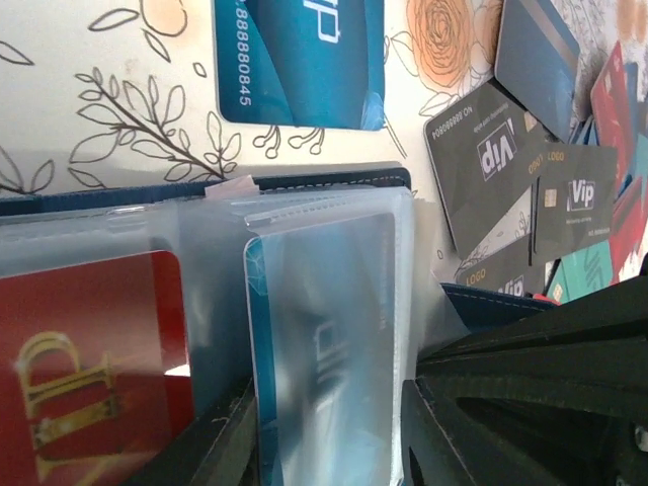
From the camera's spot, on which side of the blue card at (299, 46) should I tell someone to look for the red VIP card at (43, 380), right or left?

Left.

For a vector drawn from the red VIP card at (43, 380) to the blue card at (299, 46) in image coordinates, does its horizontal component point right or left?

Right.

With two side-by-side cameras at this spot, which would have the bigger pixel offset between views: the red VIP card at (43, 380) or the blue card at (299, 46)?

The red VIP card.

